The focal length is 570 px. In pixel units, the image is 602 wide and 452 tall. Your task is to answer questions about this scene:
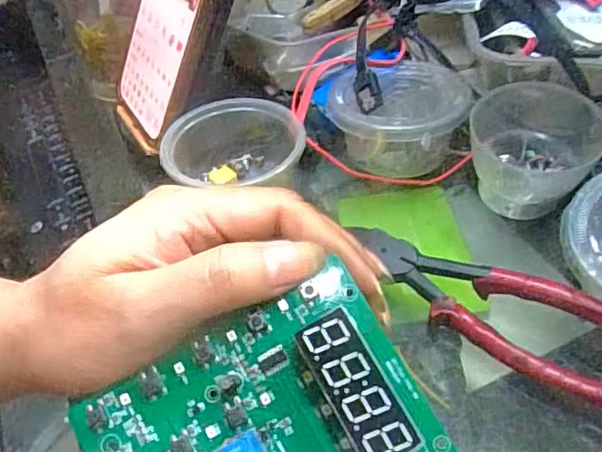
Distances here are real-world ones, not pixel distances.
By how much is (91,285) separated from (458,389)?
0.183m

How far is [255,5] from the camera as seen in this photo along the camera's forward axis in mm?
363

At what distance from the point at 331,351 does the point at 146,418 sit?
7.2cm

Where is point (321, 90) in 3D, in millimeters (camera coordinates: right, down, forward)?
(13, -89, 371)

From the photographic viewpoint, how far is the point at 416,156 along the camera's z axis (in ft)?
1.104

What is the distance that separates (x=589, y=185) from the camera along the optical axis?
257mm

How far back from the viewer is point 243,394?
0.202 m

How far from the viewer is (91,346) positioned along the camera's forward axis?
196 millimetres

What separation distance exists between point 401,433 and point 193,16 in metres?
0.240

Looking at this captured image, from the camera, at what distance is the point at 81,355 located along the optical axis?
198 mm

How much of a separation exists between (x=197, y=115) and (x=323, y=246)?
15.6cm

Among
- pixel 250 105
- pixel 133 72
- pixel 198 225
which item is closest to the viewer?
pixel 198 225

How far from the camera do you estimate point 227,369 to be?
8.07 inches

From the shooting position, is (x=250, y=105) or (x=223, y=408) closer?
(x=223, y=408)

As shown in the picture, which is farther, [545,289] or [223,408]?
[545,289]

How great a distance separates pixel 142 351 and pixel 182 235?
4.3 cm

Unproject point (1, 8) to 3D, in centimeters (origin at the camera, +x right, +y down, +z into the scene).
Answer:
(-29.8, -21.6, 56.6)

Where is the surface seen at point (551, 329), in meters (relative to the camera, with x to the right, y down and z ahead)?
(0.131, 0.054, 0.299)

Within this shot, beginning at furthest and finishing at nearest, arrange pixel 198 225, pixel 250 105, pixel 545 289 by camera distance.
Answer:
pixel 250 105, pixel 545 289, pixel 198 225

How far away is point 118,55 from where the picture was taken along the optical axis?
1.324 feet

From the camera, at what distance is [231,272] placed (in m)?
0.192

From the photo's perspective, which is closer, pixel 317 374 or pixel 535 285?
pixel 317 374

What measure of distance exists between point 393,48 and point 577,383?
22.7cm
